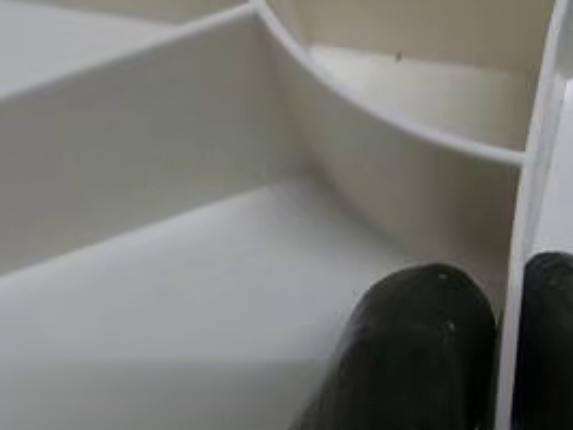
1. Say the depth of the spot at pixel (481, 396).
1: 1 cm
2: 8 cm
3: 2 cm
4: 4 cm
2
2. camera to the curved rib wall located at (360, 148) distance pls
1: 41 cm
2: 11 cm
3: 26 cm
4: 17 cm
2
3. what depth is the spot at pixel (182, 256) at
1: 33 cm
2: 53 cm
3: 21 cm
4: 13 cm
4
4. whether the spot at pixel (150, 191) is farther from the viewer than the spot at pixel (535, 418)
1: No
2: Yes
2
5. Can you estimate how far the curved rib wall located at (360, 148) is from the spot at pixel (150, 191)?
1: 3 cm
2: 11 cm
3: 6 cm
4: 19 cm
1
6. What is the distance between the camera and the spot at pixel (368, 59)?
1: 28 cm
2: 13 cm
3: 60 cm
2
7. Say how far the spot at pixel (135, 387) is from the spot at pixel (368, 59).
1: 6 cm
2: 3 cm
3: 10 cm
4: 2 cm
1
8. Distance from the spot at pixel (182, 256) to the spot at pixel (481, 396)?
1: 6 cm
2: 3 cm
1
